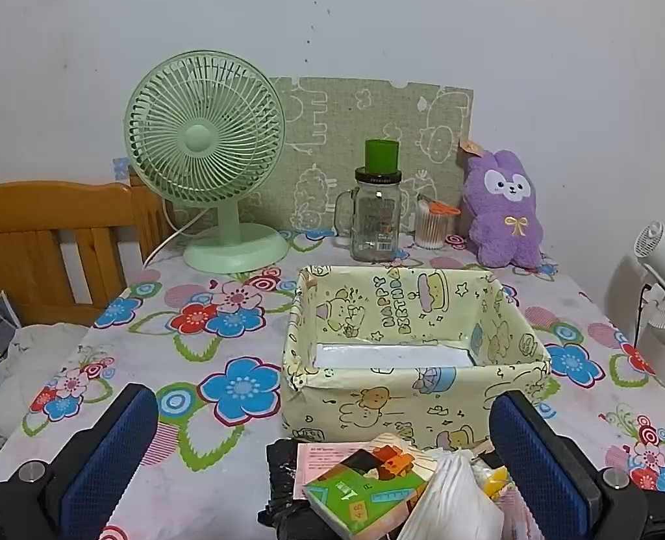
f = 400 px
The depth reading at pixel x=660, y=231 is 60.5cm.
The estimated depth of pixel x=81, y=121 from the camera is 64.3cm.
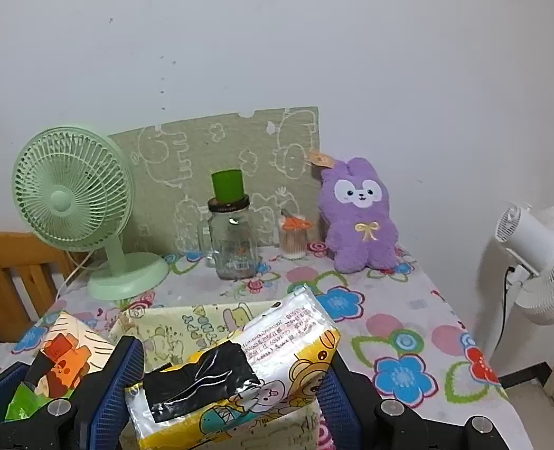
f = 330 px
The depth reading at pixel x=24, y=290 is 70.7cm.
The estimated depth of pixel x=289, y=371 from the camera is 8.8cm.
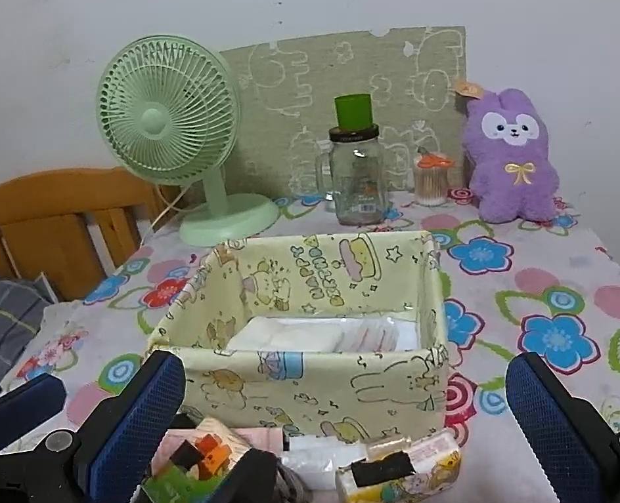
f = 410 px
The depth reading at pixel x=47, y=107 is 75.5cm.
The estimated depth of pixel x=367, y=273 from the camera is 35.8cm.
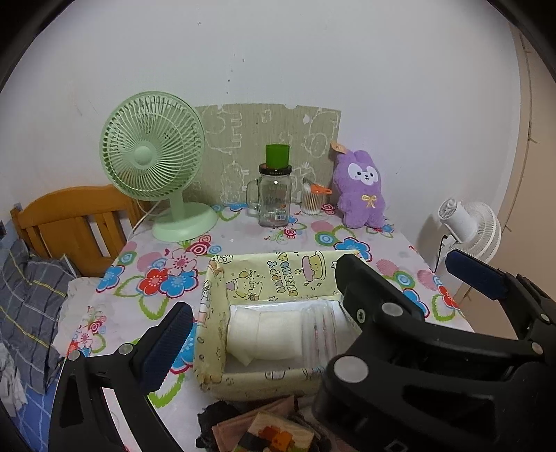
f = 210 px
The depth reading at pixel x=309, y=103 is 46.9cm.
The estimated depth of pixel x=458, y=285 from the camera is 104.1cm.
